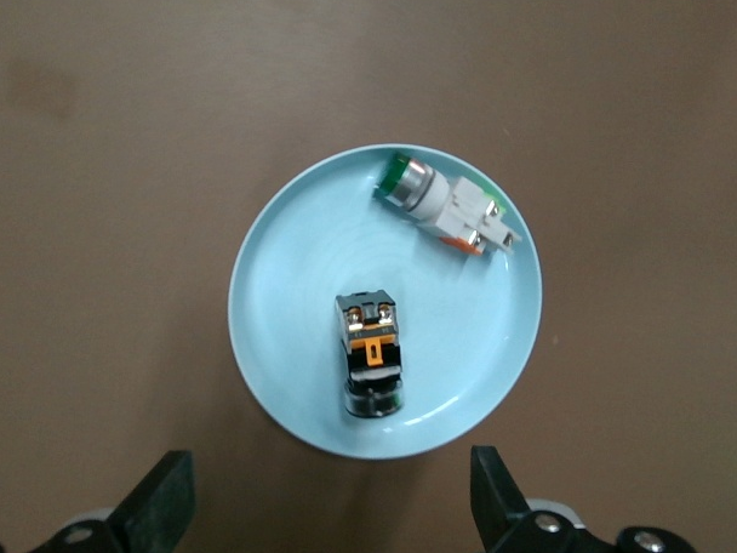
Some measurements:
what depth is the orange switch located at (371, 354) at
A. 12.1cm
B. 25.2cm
B.
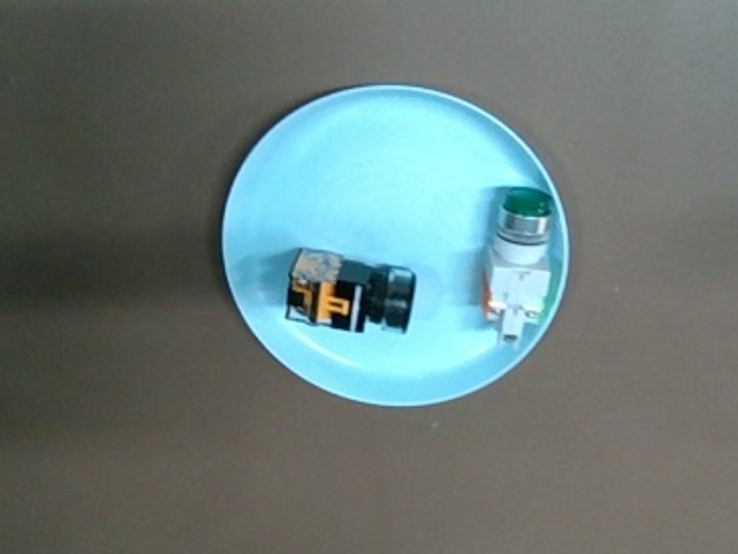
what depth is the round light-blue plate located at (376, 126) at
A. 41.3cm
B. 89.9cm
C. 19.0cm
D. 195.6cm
A.
